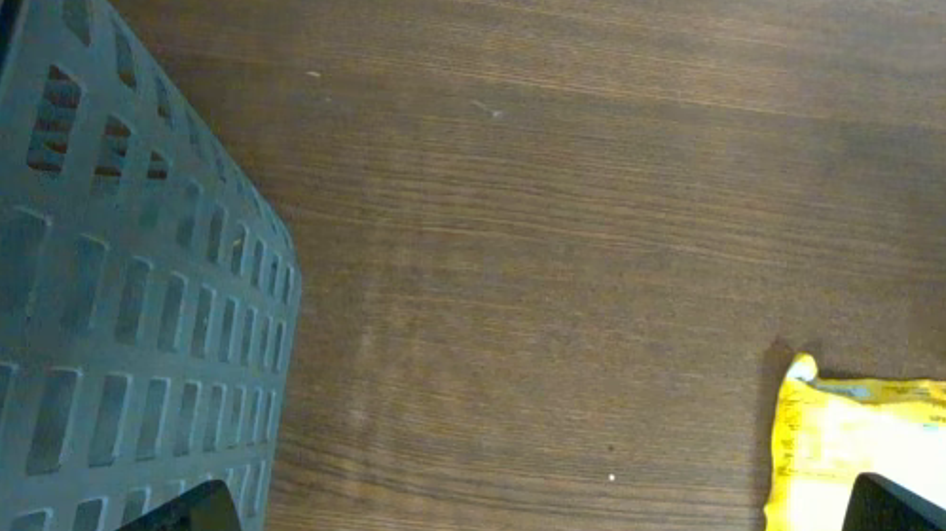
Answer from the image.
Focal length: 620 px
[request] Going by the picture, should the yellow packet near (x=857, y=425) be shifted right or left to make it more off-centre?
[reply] right
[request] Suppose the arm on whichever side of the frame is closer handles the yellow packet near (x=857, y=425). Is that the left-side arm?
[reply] no
